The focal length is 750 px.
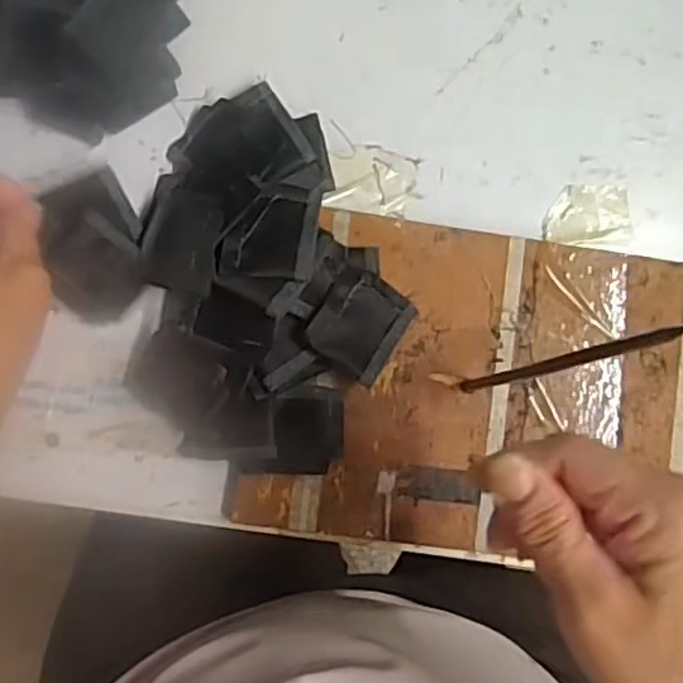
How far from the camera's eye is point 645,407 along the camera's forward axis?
427 millimetres

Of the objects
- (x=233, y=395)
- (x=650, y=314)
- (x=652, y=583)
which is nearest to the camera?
(x=652, y=583)

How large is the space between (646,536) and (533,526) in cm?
3.5

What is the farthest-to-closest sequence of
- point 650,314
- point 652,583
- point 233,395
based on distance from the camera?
1. point 650,314
2. point 233,395
3. point 652,583

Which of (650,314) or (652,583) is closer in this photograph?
(652,583)

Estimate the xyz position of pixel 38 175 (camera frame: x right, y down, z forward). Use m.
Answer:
(-0.170, -0.094, 0.427)

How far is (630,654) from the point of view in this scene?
0.229 meters

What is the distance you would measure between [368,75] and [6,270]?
235mm

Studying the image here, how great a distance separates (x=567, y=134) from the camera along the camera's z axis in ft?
1.488

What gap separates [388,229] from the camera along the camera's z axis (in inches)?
16.70

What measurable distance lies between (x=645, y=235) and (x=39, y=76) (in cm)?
35.8

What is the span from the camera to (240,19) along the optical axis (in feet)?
1.435

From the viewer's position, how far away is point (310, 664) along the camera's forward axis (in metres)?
0.373

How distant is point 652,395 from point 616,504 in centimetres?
21.2

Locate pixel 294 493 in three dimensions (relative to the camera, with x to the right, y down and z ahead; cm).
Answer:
(-2.5, 8.2, 40.9)

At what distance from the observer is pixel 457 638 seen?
1.279 ft

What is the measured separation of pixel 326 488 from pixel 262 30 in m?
0.267

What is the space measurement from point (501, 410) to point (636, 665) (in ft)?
0.660

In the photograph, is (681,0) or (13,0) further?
(681,0)

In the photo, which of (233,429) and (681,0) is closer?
(233,429)

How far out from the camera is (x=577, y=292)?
0.430 meters

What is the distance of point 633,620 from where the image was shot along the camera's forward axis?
0.747 ft

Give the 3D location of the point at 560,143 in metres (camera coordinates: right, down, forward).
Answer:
(0.135, -0.121, 0.452)
